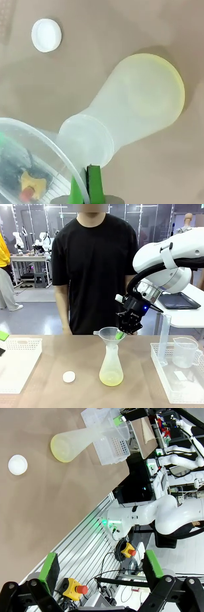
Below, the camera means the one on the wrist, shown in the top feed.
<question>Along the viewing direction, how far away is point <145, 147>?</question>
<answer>35.2 cm</answer>
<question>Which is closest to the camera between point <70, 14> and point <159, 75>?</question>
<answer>point <159, 75></answer>
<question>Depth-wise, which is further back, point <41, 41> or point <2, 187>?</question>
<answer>point <41, 41></answer>
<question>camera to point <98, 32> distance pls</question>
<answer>33.3 cm</answer>
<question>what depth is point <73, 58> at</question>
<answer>36.6 cm</answer>
